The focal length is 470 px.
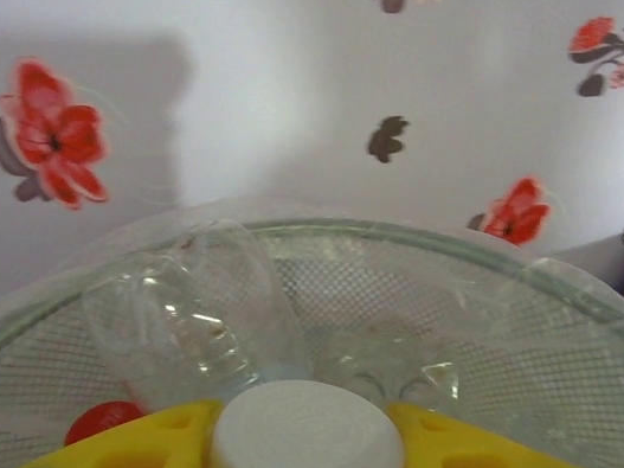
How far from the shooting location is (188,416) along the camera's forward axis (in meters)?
0.06

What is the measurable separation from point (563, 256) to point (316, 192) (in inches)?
11.62

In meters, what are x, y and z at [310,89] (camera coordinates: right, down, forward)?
(-0.001, -0.110, 0.360)

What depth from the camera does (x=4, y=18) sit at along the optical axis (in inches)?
11.69

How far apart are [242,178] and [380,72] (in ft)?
0.46

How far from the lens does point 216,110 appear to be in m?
0.36

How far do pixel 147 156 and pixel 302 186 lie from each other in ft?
0.43

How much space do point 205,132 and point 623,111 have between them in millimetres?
360

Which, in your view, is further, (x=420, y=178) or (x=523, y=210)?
(x=523, y=210)

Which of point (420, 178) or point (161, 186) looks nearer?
point (161, 186)

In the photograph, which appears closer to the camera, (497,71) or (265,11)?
(265,11)

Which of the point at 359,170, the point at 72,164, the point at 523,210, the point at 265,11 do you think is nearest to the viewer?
the point at 265,11

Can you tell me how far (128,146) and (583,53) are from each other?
366 millimetres

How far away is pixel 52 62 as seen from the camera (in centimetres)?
31.7

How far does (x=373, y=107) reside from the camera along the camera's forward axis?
37.7 cm

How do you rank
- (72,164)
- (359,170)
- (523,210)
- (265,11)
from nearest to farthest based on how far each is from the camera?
(265,11) → (72,164) → (359,170) → (523,210)

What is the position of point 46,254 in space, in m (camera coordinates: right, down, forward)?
(-0.240, 0.018, 0.409)

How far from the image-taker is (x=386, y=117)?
384mm

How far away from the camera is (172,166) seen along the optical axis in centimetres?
37.9

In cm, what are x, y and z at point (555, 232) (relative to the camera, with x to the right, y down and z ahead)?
(25.5, -0.1, 49.4)

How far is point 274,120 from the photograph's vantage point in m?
0.37

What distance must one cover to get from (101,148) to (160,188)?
0.182ft

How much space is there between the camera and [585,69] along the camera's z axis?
38.7 centimetres
